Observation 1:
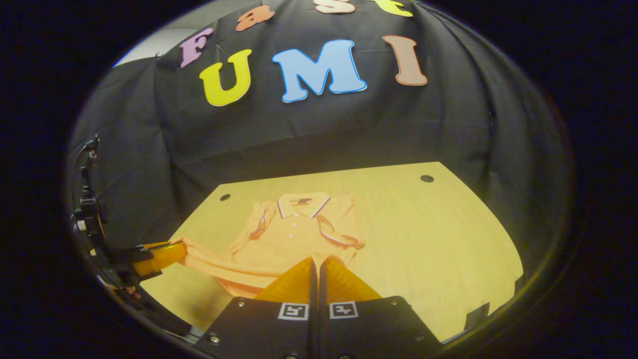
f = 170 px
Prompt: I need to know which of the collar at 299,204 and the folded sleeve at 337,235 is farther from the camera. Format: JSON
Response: {"result": "collar"}

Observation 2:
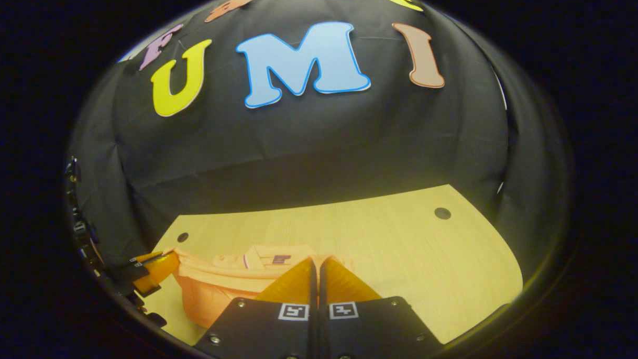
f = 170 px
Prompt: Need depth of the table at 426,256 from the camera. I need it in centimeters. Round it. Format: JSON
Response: {"result_cm": 27}

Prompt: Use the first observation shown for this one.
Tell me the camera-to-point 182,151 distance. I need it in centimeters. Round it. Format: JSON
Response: {"result_cm": 74}

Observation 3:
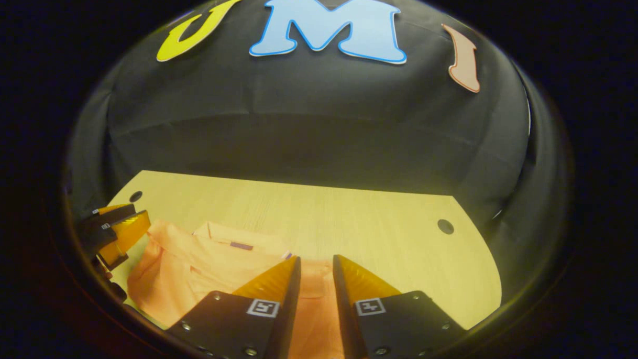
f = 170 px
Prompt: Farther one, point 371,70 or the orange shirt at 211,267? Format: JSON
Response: {"result": "point 371,70"}

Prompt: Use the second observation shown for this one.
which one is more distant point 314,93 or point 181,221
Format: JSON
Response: {"result": "point 181,221"}

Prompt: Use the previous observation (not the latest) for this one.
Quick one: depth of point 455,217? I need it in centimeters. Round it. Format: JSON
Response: {"result_cm": 35}

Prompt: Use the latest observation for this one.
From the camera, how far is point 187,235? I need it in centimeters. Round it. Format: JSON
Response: {"result_cm": 22}

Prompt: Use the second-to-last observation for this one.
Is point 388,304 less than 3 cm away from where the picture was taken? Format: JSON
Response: {"result": false}

